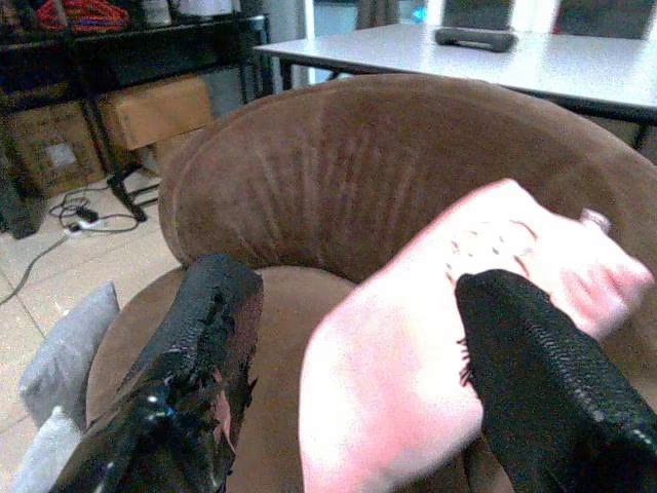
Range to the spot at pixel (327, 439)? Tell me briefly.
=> 42.2 cm, roughly.
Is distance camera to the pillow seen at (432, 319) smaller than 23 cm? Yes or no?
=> No
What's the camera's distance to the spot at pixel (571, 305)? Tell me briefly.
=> Roughly 31.5 cm from the viewpoint.
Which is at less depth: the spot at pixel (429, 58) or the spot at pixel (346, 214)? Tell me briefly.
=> That's the spot at pixel (346, 214).
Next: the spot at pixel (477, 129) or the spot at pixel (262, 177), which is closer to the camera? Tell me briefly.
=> The closer one is the spot at pixel (477, 129).
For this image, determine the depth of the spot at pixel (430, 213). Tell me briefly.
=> Approximately 64.9 cm.
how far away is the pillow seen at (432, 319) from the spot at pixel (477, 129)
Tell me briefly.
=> Close to 35.3 cm.
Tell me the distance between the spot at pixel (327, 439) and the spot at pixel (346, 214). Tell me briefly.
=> I get 41.8 cm.
